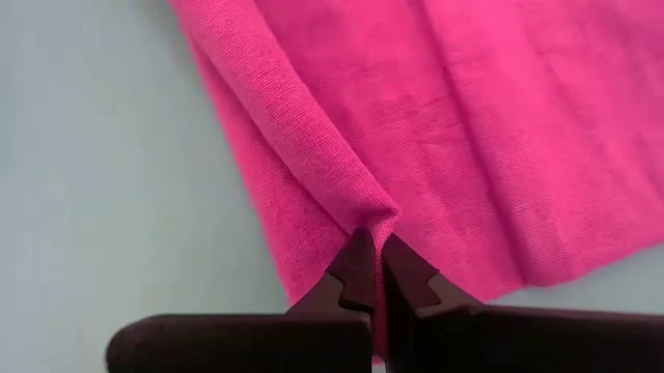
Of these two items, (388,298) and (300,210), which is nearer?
(388,298)

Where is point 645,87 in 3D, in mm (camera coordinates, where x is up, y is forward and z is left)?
(39, 127, -119)

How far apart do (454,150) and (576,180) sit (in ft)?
0.145

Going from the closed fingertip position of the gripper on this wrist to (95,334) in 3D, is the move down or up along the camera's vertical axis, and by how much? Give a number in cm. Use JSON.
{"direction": "down", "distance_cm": 3.6}

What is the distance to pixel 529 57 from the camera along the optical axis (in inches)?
5.00

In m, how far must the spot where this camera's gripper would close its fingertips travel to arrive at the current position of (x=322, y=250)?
0.017

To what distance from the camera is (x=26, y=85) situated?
0.134m

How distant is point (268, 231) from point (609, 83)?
0.463 feet

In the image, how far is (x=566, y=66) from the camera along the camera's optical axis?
12.8 cm

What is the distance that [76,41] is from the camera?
0.446 feet

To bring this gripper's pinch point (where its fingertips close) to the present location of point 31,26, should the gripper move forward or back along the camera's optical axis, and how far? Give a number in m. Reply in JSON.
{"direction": "forward", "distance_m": 0.028}

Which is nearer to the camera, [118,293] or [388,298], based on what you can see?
[388,298]

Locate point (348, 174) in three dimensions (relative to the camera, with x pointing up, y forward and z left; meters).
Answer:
(0.005, 0.111, -0.005)

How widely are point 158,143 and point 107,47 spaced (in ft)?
0.154

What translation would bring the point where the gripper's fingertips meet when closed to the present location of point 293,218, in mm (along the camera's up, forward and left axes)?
(8, 9, 25)

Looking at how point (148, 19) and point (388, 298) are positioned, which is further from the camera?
point (148, 19)

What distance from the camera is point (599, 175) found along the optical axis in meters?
0.121

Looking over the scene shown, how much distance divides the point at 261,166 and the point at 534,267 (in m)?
0.104

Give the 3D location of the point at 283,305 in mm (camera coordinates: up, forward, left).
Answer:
(-43, 123, 18)

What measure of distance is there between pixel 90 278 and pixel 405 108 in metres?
0.136

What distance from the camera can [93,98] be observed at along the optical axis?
133 mm

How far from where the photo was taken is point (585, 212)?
11.8cm

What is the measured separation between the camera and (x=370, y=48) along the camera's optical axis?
131 mm

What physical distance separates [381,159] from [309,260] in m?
0.045

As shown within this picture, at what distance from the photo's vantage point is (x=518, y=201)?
0.119m
